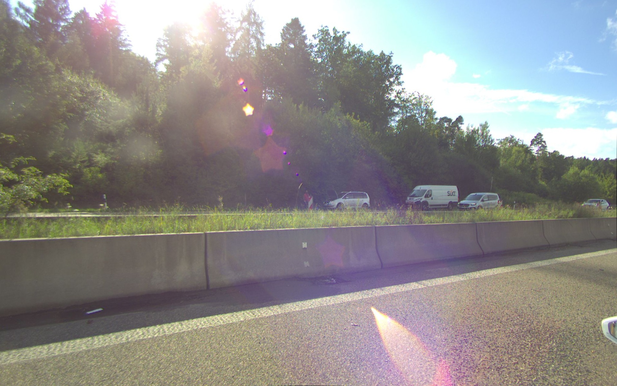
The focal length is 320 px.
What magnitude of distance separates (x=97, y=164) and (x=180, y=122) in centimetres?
681

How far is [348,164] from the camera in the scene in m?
34.6

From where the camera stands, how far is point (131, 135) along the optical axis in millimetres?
23868

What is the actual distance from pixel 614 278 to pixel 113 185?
25.8 meters

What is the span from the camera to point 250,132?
30713 millimetres

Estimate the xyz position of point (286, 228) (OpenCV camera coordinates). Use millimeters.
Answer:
(-439, 571, 5705)

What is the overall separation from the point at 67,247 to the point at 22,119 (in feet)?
75.6

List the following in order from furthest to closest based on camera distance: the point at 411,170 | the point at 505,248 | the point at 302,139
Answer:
the point at 411,170 → the point at 302,139 → the point at 505,248

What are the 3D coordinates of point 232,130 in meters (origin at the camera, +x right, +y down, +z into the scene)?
(-7.76, -6.18, 31.38)

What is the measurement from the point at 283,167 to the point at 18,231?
25251 millimetres

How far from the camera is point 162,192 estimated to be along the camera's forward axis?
24638mm

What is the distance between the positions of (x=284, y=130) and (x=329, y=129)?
4285mm

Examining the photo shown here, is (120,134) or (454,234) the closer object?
(454,234)

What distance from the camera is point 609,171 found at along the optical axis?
73.1m

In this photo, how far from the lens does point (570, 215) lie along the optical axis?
1145 centimetres

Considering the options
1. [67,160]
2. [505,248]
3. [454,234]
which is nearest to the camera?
[454,234]

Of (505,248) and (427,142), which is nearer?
(505,248)

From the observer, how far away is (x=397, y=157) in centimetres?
3785

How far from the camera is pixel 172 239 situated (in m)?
4.75

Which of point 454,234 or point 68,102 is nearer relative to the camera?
point 454,234

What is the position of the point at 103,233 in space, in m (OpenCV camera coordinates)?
(-2.85, 0.50, 4.36)

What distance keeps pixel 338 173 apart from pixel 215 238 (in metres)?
27.7

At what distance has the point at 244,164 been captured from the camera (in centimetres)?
2864
